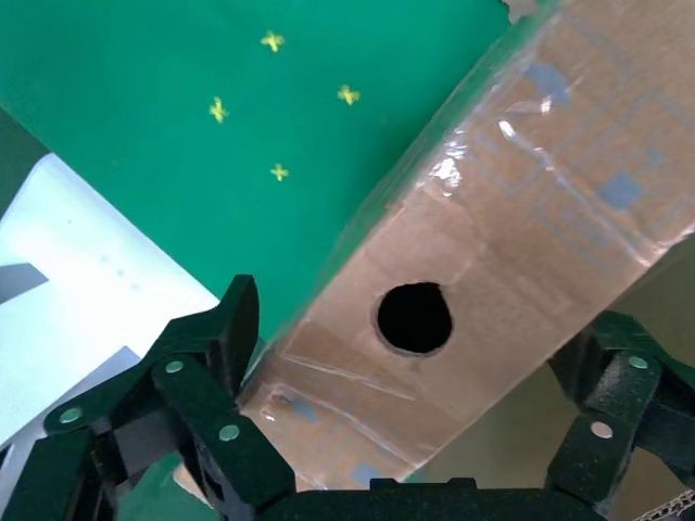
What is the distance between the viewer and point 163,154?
0.369 metres

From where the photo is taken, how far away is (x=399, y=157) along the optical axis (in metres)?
0.328

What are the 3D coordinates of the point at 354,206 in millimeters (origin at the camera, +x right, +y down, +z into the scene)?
(5, -40, 351)

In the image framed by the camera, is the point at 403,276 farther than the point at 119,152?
No

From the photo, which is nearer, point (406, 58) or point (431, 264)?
point (431, 264)

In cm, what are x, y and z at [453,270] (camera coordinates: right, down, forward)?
(2.3, 0.2, 10.1)

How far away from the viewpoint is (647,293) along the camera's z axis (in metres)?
0.285

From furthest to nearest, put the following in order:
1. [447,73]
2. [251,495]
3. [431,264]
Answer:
[447,73] → [431,264] → [251,495]

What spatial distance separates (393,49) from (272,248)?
0.172 m

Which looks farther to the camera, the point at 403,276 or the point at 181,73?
the point at 181,73

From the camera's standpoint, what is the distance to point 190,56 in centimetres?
33.5

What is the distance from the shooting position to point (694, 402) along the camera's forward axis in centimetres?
9.5

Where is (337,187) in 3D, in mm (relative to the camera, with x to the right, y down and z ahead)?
(-7, -54, 348)

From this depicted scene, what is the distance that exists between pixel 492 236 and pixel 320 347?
0.048 m

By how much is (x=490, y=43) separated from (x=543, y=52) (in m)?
0.232

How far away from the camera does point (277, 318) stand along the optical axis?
403 mm

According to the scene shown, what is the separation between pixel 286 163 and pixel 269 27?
3.55 inches

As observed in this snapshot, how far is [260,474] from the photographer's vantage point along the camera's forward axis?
0.077 meters

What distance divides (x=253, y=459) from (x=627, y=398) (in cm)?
7.3

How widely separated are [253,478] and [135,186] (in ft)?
1.170

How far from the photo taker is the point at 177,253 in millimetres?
400

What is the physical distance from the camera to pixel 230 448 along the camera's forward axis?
8.2cm

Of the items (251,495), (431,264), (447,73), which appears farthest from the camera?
(447,73)
